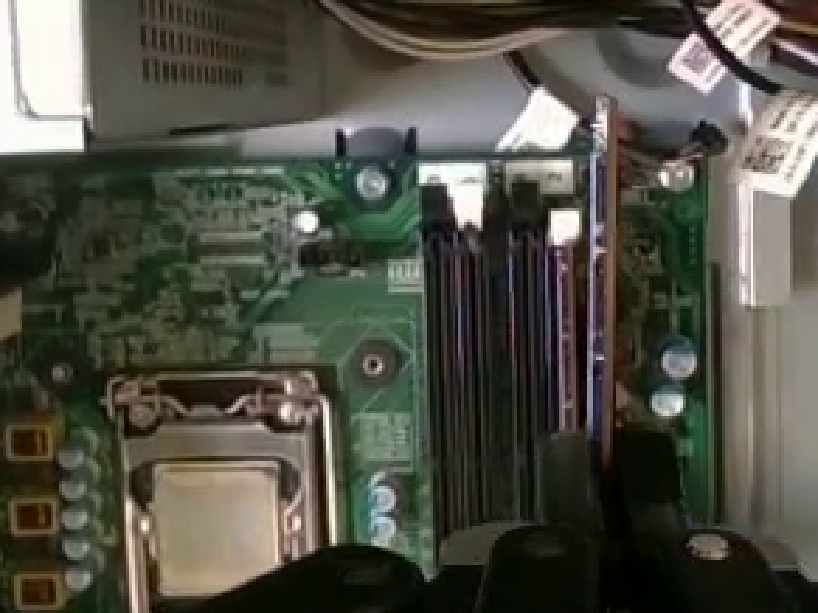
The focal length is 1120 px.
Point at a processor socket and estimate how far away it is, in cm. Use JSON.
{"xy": [226, 451], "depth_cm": 26.5}
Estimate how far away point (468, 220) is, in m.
0.26
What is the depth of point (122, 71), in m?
0.13
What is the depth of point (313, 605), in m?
0.10
